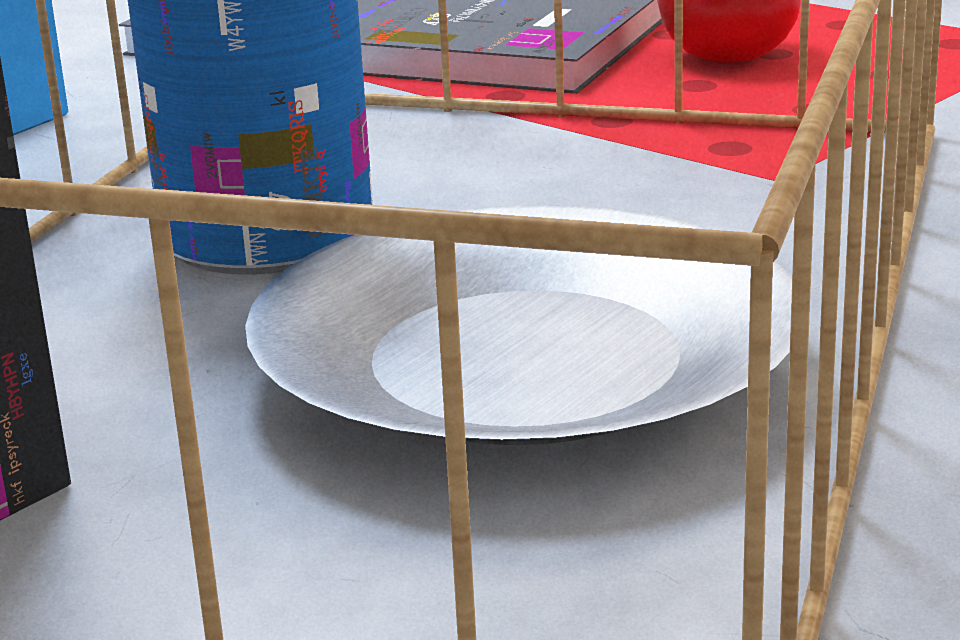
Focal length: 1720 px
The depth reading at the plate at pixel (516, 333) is 19.9 inches.
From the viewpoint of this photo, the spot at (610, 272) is 21.0 inches away.
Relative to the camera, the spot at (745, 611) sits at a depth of 10.7 inches.
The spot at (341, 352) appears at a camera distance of 19.3 inches.
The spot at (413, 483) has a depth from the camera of 17.2 inches.
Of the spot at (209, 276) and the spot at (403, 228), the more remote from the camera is the spot at (209, 276).
